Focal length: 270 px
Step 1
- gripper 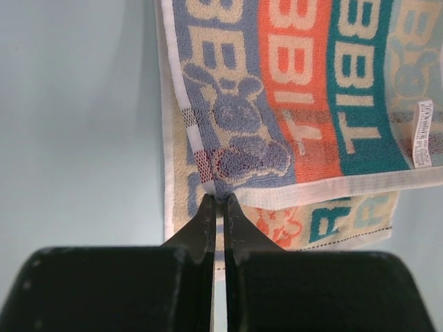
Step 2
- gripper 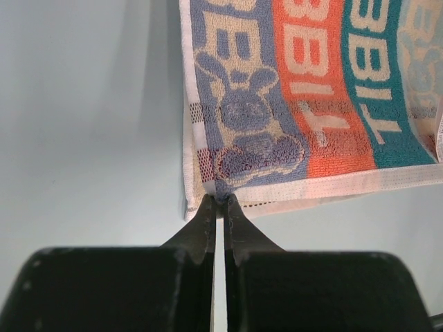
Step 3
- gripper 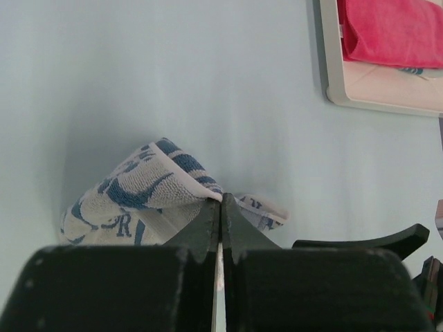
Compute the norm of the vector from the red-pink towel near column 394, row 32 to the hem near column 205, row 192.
53.6 cm
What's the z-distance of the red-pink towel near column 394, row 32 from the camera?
48.1 cm
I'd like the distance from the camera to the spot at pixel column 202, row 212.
11.4 cm
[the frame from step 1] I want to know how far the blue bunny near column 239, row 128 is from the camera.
17.2 cm
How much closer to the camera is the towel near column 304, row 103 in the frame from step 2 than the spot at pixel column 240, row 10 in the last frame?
21.4 cm
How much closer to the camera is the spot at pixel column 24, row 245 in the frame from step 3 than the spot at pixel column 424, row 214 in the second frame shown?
7.4 cm
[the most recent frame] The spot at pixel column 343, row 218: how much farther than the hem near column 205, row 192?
31.3 cm
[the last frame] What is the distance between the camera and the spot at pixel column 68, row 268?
3.3 cm
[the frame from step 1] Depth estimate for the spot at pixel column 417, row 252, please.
32.7 cm
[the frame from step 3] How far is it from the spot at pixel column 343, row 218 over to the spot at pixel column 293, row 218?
10.7 cm
